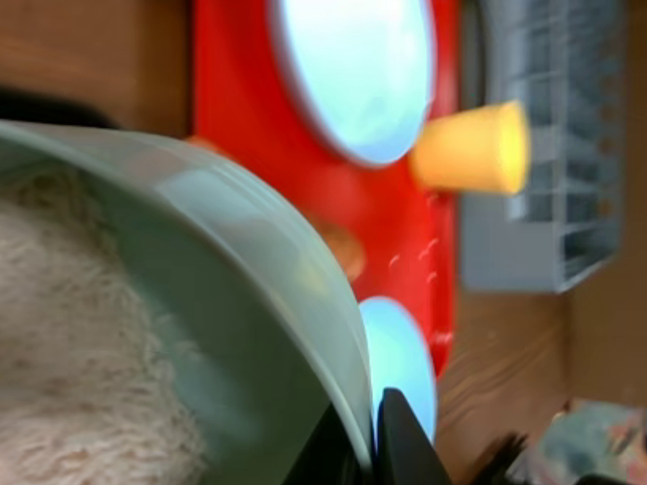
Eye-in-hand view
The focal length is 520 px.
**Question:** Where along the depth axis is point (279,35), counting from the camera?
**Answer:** 29.5 centimeters.

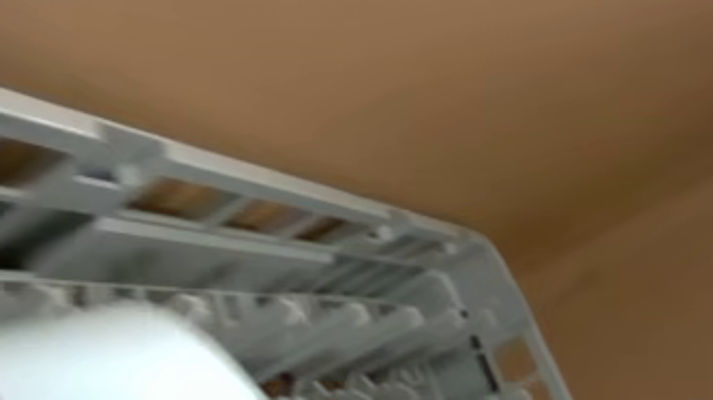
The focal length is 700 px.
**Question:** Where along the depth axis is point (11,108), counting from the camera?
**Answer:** 18.8 centimeters.

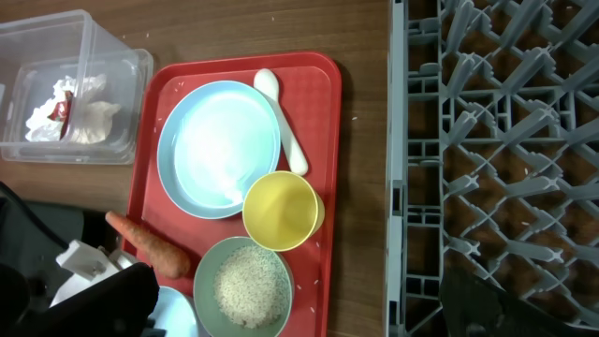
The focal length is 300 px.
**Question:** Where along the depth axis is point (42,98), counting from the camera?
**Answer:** 54.5 centimeters.

